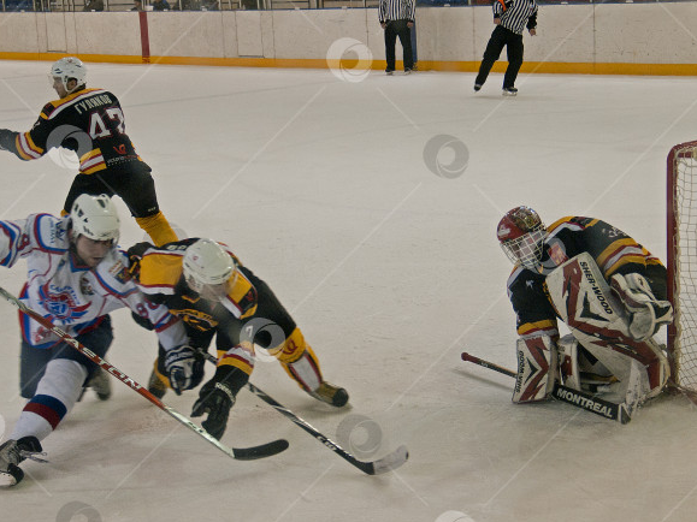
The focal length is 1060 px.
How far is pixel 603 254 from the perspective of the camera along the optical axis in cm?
359

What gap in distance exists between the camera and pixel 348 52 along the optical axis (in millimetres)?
15767

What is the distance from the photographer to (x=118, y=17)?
18.6 meters

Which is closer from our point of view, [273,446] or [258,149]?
[273,446]

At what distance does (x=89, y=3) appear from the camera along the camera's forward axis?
19274 millimetres

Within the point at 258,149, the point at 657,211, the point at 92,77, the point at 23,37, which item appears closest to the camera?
the point at 657,211

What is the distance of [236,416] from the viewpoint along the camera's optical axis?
3693 millimetres

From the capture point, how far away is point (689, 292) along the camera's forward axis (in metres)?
4.62

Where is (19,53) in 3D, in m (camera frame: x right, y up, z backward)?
(-6.33, 4.00, -20.28)

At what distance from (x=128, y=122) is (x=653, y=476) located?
9091 millimetres

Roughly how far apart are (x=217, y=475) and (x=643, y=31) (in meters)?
10.8

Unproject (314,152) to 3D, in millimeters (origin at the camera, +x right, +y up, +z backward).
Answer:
(-283, 912, -8852)

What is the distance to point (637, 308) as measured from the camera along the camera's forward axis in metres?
3.41

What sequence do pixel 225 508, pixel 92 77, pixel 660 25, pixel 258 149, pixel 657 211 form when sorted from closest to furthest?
pixel 225 508
pixel 657 211
pixel 258 149
pixel 660 25
pixel 92 77

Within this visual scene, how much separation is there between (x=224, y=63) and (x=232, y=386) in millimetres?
14474

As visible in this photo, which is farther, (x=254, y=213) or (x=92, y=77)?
(x=92, y=77)

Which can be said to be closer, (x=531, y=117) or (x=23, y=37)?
(x=531, y=117)

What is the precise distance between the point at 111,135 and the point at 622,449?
9.68 feet

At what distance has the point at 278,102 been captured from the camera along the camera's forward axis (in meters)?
12.1

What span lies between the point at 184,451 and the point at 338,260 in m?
2.32

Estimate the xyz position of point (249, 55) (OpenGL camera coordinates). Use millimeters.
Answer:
(-1573, 3270, -16835)

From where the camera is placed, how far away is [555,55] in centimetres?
1357

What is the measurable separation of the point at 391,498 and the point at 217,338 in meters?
0.83
